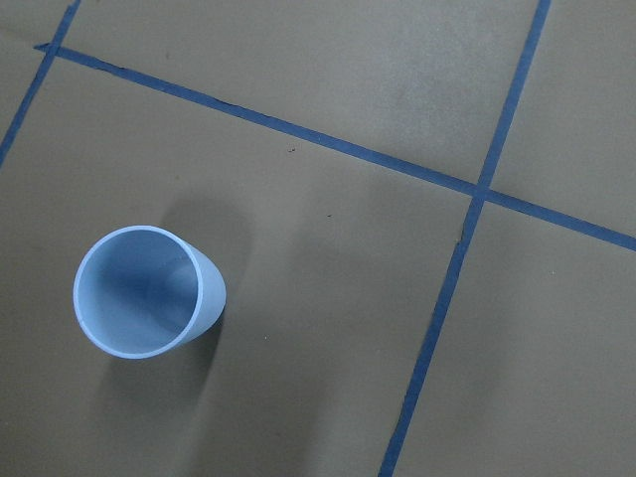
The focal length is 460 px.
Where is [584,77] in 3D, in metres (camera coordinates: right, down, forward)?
(0.222, -0.133, 0.382)

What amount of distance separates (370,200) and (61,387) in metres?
0.29

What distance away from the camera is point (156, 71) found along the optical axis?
0.40 m

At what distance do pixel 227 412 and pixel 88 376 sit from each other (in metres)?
0.12

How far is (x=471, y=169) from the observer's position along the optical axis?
0.38 metres

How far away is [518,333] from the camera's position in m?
0.35

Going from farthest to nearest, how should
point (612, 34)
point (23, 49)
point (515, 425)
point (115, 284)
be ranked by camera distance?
point (23, 49), point (612, 34), point (515, 425), point (115, 284)

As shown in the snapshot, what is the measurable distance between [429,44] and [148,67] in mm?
246

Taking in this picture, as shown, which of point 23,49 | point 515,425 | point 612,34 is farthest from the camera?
point 23,49

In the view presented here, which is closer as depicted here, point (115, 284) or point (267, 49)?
point (115, 284)

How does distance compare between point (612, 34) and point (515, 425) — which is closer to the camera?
point (515, 425)

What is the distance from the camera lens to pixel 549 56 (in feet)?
1.27

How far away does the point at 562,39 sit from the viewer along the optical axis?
388mm

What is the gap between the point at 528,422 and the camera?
343 mm

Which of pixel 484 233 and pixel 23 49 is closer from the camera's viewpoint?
pixel 484 233

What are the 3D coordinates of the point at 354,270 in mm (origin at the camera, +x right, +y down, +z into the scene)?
(28, 27, 367)

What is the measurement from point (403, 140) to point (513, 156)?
89 mm

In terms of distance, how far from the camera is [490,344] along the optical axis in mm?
353

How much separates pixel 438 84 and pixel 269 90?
0.471 feet

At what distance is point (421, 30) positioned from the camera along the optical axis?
0.40 metres

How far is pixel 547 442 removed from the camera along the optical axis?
0.34 metres

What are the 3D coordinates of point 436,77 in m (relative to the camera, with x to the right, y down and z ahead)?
(0.100, -0.135, 0.389)

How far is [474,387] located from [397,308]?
0.269 feet
